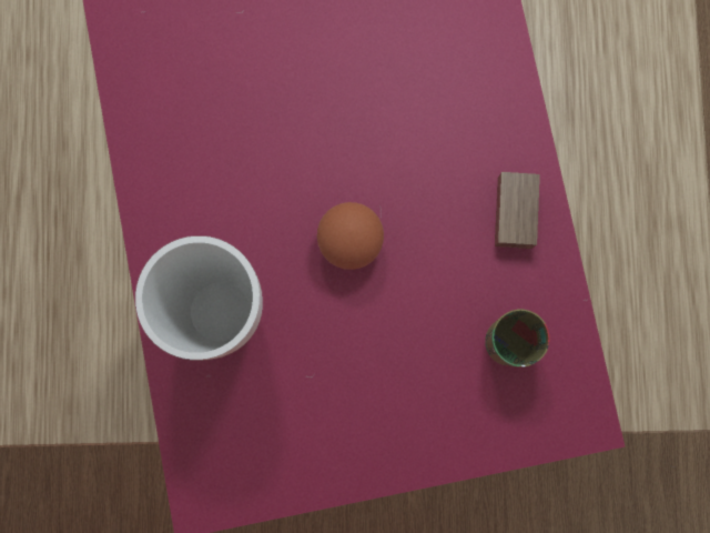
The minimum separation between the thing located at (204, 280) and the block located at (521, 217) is 20.8 centimetres.
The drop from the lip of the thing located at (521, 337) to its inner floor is 5.3 centimetres.
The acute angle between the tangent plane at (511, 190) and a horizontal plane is 0 degrees.
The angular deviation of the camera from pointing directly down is 7 degrees.
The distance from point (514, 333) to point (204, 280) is 26.8 centimetres.
